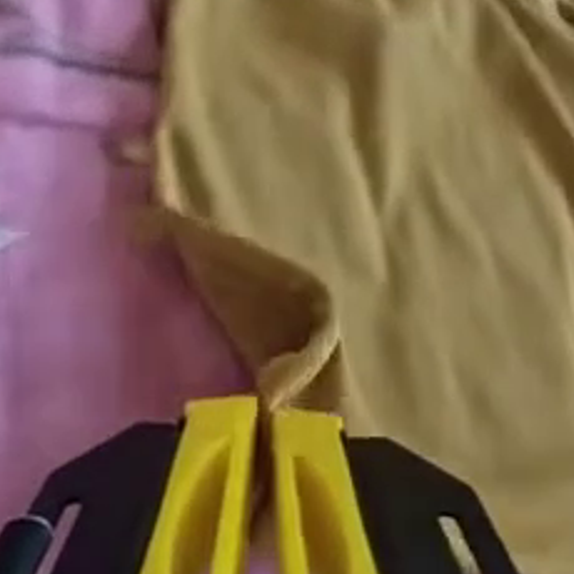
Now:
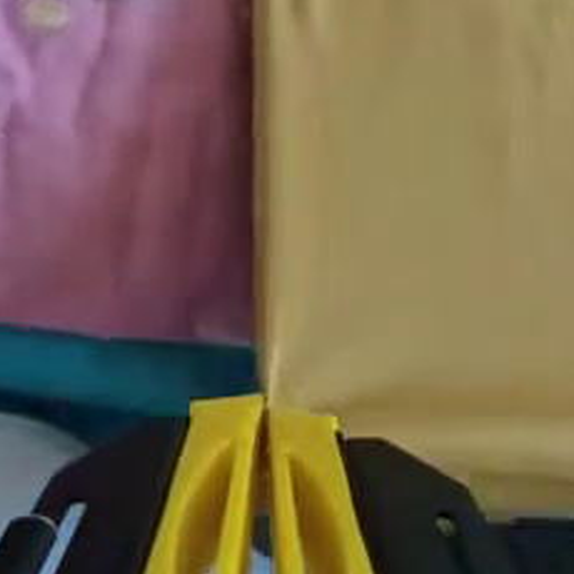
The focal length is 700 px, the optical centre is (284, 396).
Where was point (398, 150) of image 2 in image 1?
[400, 398]
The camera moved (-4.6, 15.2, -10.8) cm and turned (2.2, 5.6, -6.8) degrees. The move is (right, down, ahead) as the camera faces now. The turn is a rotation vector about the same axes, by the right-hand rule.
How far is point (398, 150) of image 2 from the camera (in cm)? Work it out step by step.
In image 1: (400, 398)
Lens distortion: too large to triangulate
Depth by eye: about 37.6 cm
